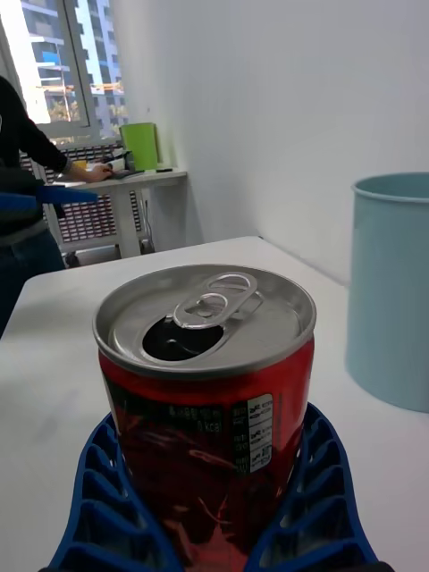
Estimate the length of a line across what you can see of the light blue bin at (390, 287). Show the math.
Physical size ≈ 25.7 cm
Edges: (387, 175), (387, 402)
Apparent size = 402 − 175 = 227 px
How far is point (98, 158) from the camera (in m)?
3.274
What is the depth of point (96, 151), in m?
3.245
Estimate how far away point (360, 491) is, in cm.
29.4
